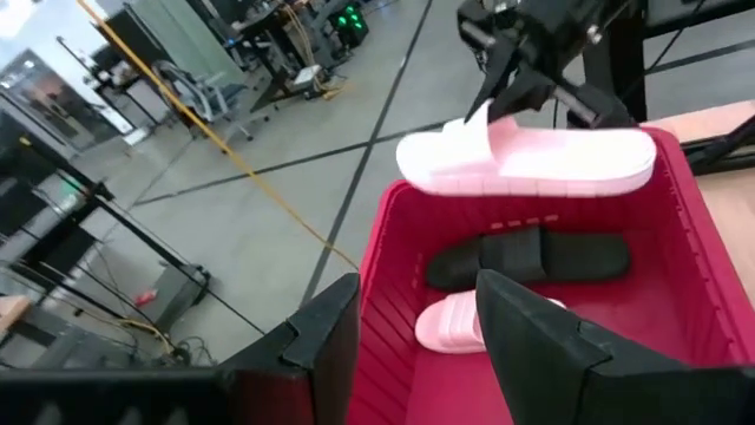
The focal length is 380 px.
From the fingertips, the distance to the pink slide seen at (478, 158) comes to 27 centimetres.
